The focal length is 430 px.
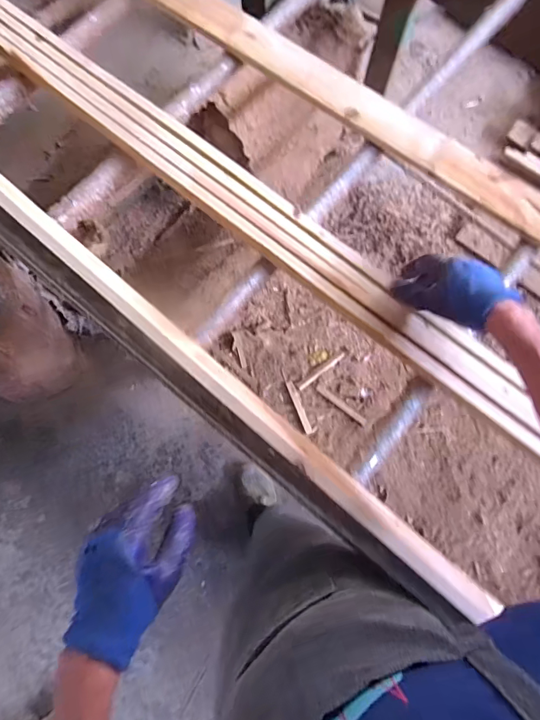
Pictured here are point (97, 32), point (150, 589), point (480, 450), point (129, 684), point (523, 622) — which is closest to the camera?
point (523, 622)

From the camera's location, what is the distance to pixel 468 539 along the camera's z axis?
1370 millimetres

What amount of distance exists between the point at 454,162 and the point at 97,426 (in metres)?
1.25

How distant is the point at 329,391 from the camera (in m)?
1.45

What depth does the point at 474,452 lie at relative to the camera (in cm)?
145.0

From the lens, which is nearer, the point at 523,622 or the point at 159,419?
the point at 523,622

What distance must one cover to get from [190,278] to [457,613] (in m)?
1.31

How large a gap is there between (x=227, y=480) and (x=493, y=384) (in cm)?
98.5

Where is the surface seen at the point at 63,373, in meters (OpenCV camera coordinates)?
(-0.661, 0.042, 1.365)

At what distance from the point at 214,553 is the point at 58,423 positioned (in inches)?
26.01

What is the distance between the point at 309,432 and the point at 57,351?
33.05 inches

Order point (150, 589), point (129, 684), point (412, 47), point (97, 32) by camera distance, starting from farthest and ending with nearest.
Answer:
point (412, 47)
point (129, 684)
point (97, 32)
point (150, 589)

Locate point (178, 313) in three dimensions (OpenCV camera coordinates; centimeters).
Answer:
(-27.0, -13.7, 126.3)

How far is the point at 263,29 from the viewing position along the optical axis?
2.446 ft

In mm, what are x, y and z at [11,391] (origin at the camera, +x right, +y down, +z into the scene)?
(-726, 89, 1198)

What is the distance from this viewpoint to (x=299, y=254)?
2.043 ft

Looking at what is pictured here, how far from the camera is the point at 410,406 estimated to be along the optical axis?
0.60 m

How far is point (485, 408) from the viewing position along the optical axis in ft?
1.89

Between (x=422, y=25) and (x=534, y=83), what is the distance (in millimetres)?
594

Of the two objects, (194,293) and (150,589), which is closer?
(150,589)

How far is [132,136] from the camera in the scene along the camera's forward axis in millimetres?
673

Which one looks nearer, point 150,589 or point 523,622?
point 523,622

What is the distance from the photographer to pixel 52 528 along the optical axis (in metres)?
1.36
